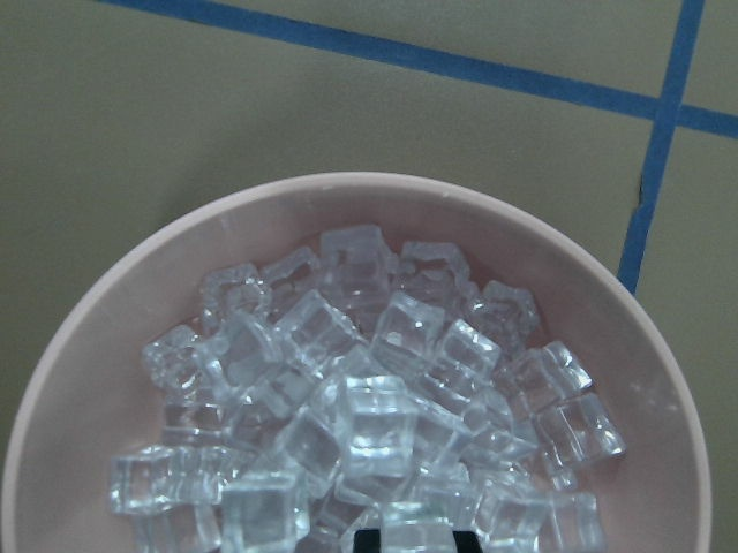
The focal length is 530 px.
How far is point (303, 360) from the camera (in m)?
0.19
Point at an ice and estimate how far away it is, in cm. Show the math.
Location: (265, 504)
Opposite edges: (223, 512), (306, 512)
Apparent size = 306 - 223 = 83 px
Actual size: about 2.5 cm
Distance = focal length * actual size / apparent size = 530 * 2.5 / 83 = 16.0 cm
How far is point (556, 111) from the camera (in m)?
0.24
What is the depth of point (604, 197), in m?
0.24
